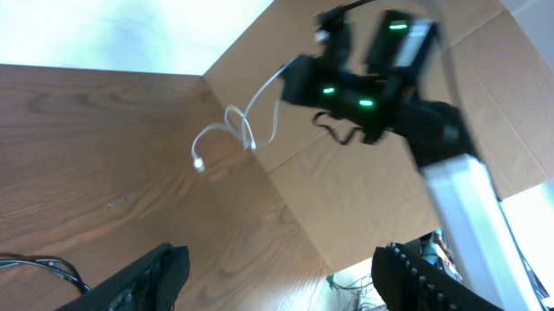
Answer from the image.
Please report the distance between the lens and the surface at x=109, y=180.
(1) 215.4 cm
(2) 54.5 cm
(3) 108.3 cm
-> 2
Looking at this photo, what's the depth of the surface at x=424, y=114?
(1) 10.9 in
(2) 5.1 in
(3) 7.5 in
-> 1
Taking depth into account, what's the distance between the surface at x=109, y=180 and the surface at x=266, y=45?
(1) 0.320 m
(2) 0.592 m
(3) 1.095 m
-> 2
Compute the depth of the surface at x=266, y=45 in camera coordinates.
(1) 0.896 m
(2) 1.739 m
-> 1
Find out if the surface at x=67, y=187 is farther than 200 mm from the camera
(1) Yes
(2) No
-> 1
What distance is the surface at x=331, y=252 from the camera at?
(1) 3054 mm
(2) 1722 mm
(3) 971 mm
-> 3
